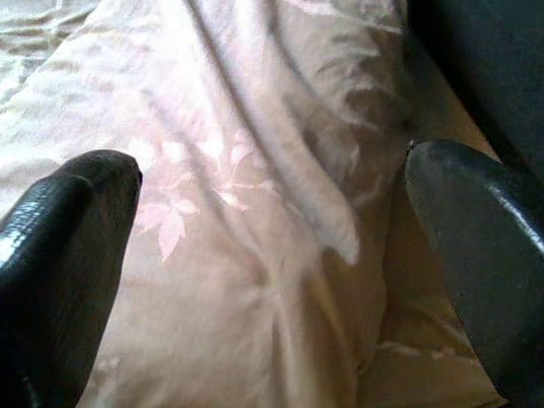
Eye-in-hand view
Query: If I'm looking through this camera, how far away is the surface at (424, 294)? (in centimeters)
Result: 32
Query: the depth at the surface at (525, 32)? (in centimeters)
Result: 35
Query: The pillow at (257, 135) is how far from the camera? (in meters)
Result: 0.27
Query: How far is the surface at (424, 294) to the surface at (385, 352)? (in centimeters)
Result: 6
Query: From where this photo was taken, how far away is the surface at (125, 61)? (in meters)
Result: 0.37
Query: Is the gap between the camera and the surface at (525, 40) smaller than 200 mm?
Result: No.
